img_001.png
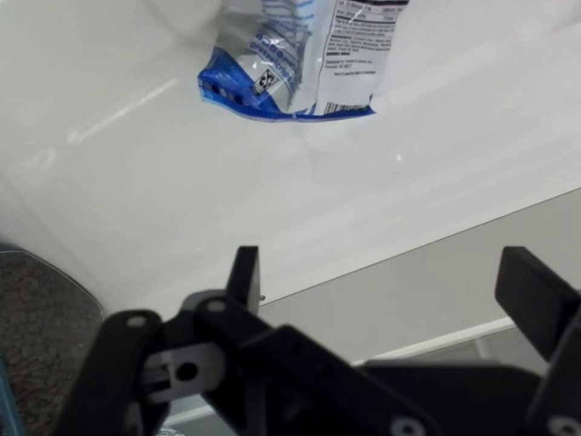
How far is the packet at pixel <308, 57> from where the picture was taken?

about 25.6cm

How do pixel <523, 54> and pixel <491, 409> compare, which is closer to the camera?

pixel <491, 409>

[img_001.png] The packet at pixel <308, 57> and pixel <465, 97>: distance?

about 14.3cm

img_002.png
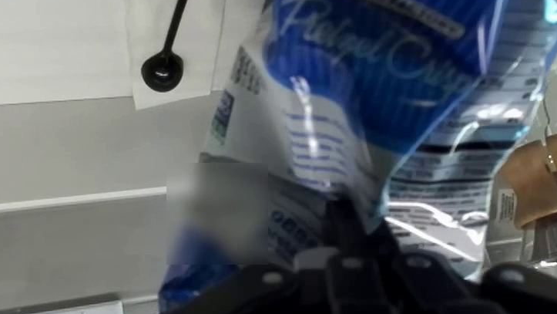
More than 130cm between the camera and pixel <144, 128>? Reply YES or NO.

NO

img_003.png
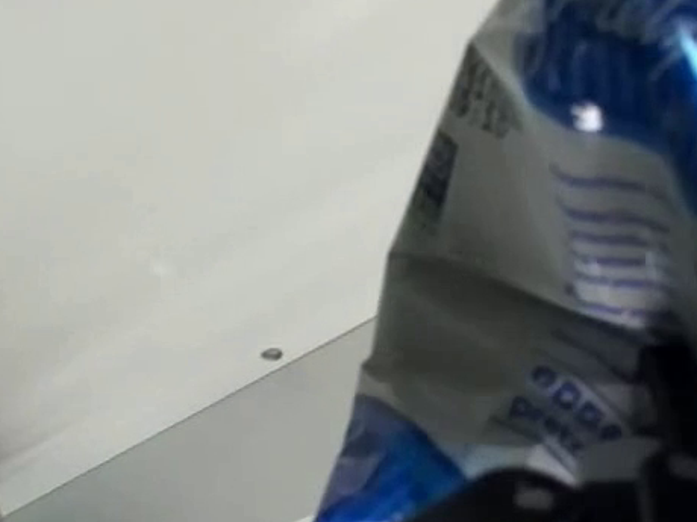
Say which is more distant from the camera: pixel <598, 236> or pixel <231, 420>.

pixel <231, 420>

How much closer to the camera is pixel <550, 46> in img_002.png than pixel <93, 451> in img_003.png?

58.2cm

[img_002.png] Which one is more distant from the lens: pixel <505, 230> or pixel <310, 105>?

pixel <505, 230>

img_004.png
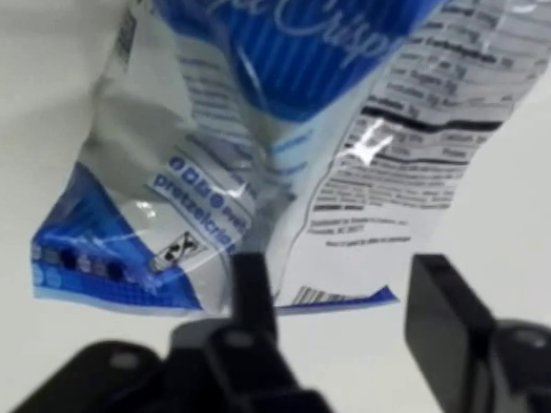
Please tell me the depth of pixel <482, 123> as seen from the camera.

about 20.4cm

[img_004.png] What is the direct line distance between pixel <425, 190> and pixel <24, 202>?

about 12.8cm

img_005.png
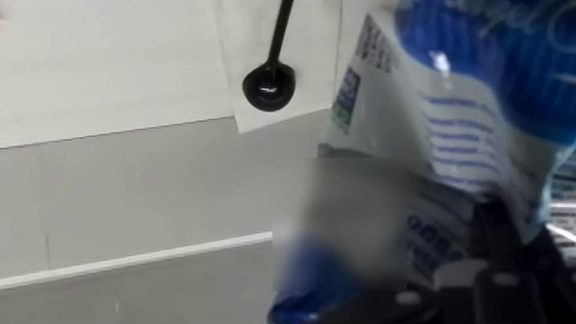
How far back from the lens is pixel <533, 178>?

about 13.0cm

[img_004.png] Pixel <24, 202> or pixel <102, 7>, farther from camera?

pixel <24, 202>

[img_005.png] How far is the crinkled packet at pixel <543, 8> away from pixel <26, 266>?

about 48.2cm

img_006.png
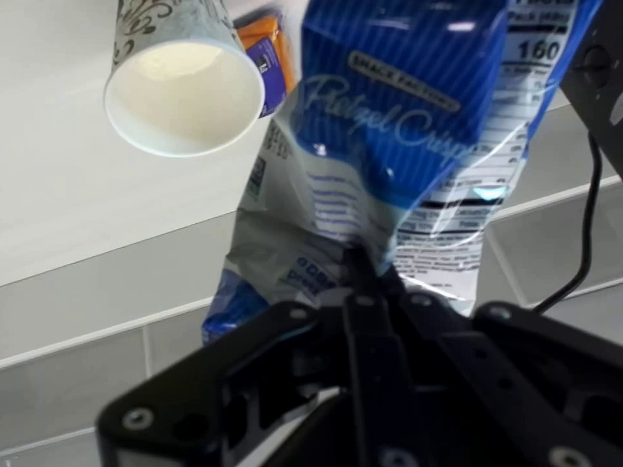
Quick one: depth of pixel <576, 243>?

about 55.9cm

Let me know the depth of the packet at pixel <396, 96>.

about 12.2cm

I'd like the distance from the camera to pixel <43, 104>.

about 37.2cm

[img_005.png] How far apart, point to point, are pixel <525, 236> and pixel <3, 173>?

about 48.5cm

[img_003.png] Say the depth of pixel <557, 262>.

about 14.4cm

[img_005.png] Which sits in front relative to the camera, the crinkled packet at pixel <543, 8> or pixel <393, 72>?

the crinkled packet at pixel <543, 8>

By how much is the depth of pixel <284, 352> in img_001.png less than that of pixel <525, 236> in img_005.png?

5.1cm

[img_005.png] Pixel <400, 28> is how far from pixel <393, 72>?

about 1.0cm

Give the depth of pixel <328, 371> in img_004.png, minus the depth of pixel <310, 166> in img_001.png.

-5.2cm

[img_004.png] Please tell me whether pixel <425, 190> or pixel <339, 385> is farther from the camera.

pixel <339, 385>

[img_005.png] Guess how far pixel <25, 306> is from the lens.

about 52.0cm

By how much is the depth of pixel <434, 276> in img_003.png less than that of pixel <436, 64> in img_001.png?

15.3cm

